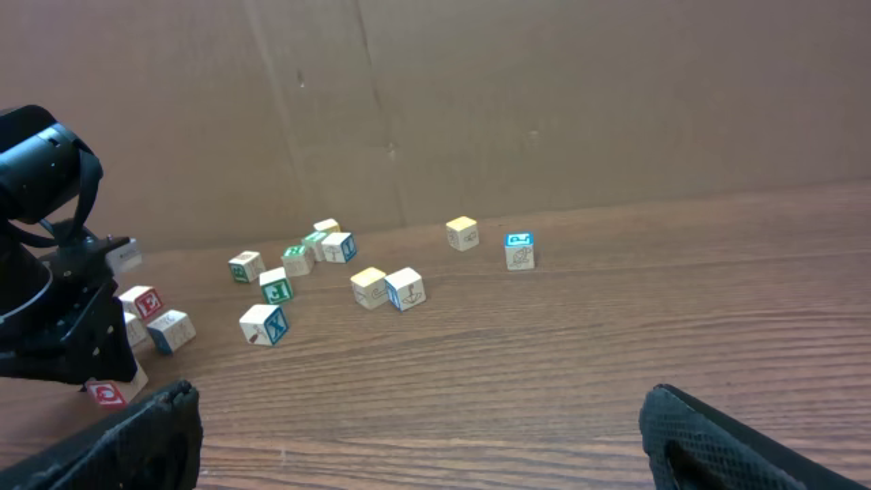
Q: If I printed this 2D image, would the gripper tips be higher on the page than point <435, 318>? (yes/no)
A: no
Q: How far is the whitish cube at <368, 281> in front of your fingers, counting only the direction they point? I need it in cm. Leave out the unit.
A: 33.5
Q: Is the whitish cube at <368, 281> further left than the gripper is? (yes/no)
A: yes
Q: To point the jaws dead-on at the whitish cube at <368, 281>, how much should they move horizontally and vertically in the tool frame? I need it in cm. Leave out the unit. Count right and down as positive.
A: [-6.9, 15.9]
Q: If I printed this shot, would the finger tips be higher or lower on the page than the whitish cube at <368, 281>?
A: lower
